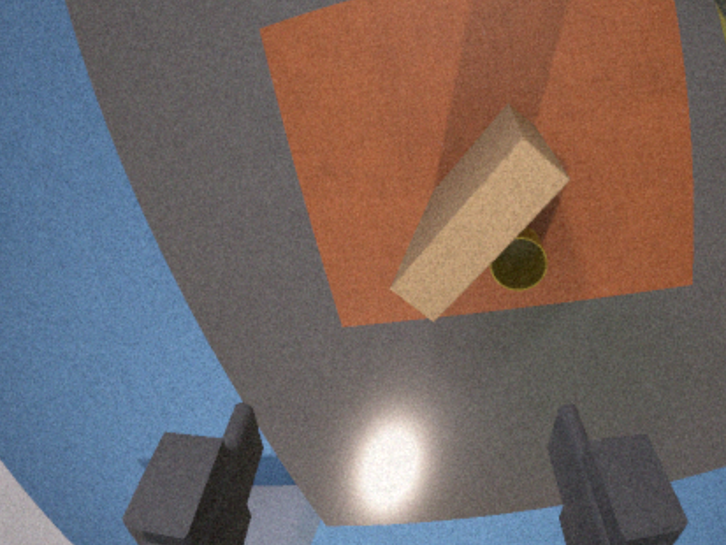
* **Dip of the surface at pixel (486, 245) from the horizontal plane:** 0°
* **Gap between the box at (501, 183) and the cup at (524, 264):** 4.3 cm
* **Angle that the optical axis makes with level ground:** 61°
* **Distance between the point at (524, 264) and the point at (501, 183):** 27.4 cm
